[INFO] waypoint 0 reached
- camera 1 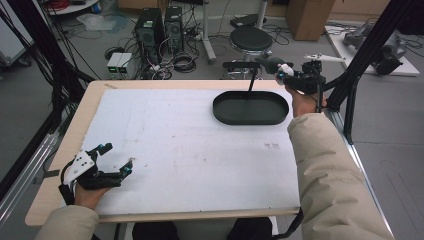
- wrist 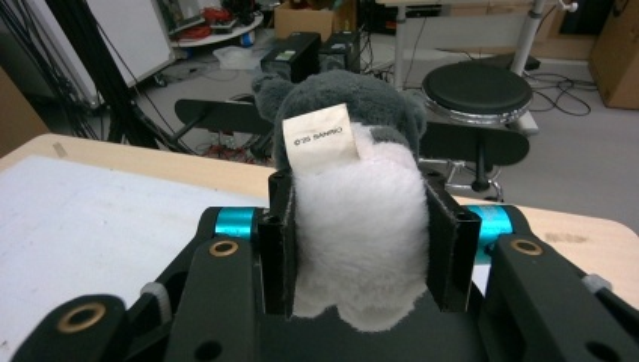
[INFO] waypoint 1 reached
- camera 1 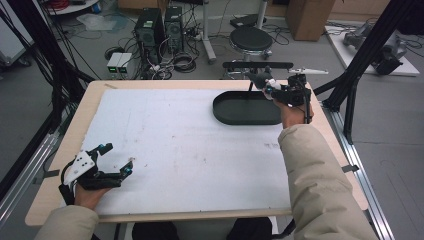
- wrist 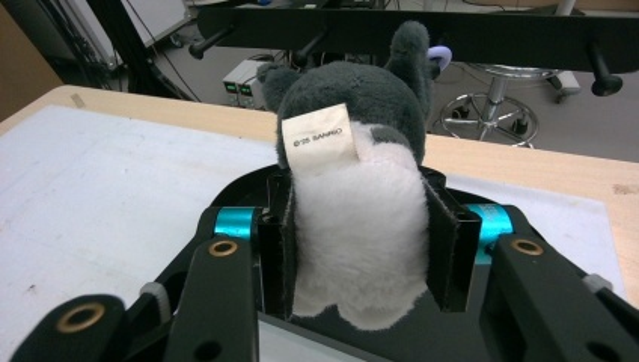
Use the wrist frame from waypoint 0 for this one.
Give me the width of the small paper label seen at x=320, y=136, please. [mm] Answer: Roughly 20 mm.
